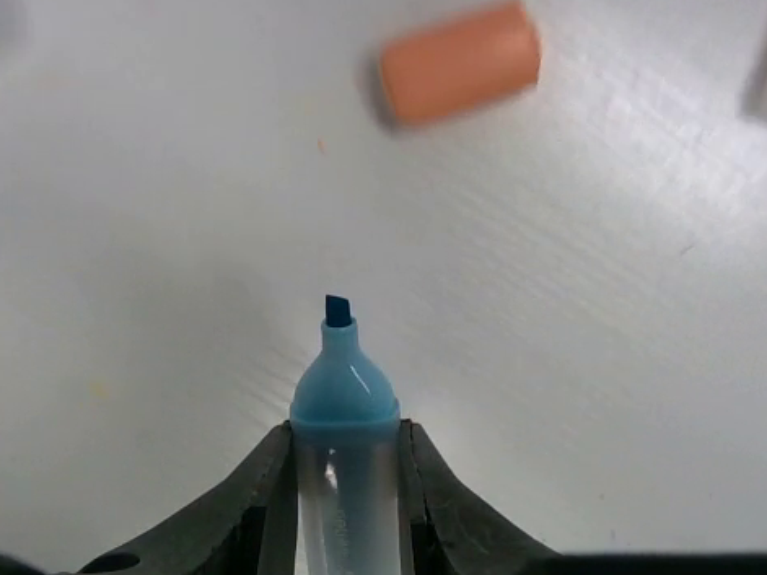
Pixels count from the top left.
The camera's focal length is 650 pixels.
Judging by the image, how wide do you think the orange marker near column 447, row 69 is? A rough figure will do. 2 centimeters
What is the length of the orange marker near column 447, row 69 at its widest or tallest, whichever is longer? A rough figure will do. 4 centimeters
Please tell me whether the orange marker near column 447, row 69 or the blue cap near column 342, row 391 is farther from the camera. the orange marker
